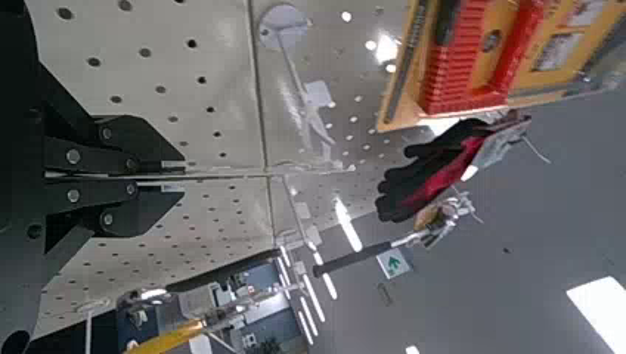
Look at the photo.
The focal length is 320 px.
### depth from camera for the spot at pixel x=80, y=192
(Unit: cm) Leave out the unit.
9.2

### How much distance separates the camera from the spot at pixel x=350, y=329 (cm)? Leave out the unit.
385.7

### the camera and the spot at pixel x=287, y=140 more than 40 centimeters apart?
No

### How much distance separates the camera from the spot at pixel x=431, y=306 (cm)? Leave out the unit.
244.9

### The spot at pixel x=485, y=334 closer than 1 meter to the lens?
No

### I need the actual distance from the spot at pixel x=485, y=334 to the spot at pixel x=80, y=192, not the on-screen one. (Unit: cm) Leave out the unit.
243.8

